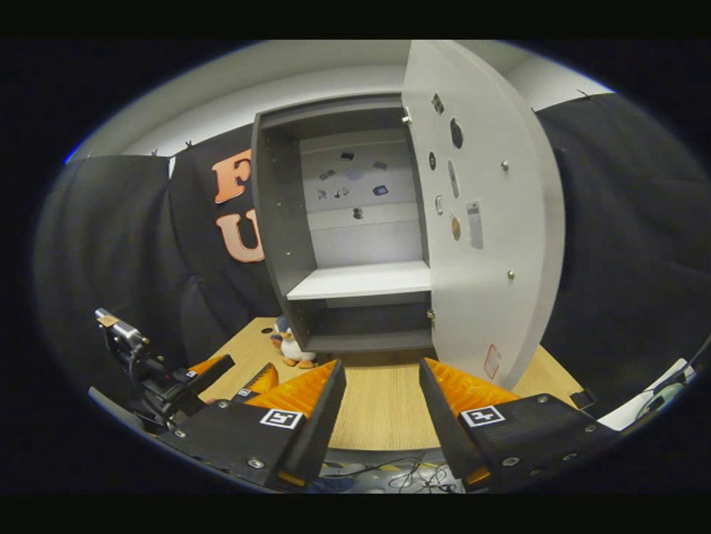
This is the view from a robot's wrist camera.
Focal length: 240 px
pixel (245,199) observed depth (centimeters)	90.7
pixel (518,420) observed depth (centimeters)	5.3
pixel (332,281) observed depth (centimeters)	67.7
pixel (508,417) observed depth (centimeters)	5.7
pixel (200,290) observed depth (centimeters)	95.3
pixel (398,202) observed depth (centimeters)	73.9
